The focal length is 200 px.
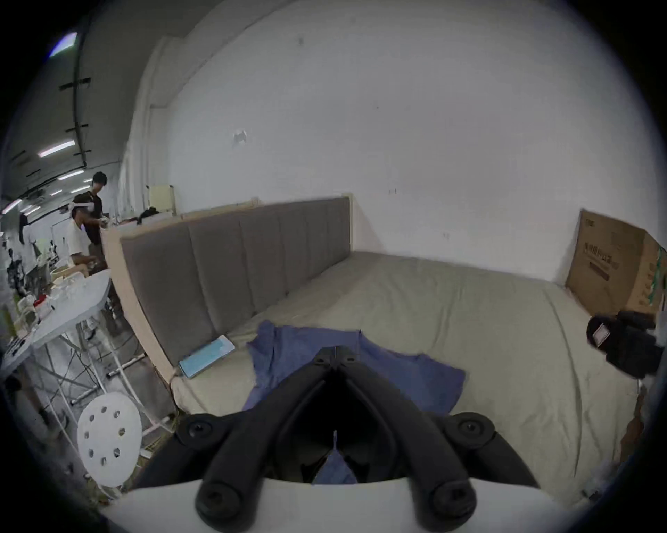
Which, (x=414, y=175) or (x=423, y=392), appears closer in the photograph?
(x=423, y=392)

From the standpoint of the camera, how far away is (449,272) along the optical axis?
0.90m

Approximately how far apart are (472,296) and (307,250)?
0.71 meters

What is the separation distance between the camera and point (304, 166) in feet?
4.13

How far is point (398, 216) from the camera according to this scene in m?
1.10

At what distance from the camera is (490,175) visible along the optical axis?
30.12 inches

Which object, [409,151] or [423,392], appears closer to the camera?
[423,392]

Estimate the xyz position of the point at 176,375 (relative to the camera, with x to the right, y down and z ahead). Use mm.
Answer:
(-394, 271, 343)

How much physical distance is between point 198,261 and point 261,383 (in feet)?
1.05

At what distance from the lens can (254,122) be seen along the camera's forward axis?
129.5 centimetres

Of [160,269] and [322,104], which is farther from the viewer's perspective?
[322,104]

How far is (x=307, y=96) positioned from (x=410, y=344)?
5.169 feet

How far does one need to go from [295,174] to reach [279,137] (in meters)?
0.34

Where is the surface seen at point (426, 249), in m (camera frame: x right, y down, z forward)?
(0.547, -0.108, 1.088)

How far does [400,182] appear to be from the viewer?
1027 mm

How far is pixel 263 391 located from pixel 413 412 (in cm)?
39.0

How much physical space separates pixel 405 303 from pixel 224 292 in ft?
1.91

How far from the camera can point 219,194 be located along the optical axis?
1.78 meters

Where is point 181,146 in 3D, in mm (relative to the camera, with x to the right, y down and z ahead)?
(-2218, -1761, 1943)

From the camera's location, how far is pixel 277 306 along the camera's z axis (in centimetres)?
67.7

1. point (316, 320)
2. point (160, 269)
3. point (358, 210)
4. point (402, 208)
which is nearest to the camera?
point (160, 269)

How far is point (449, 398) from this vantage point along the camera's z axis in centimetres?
30.2

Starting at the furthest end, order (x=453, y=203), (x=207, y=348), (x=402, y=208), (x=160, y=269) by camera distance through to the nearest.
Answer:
(x=402, y=208)
(x=453, y=203)
(x=207, y=348)
(x=160, y=269)
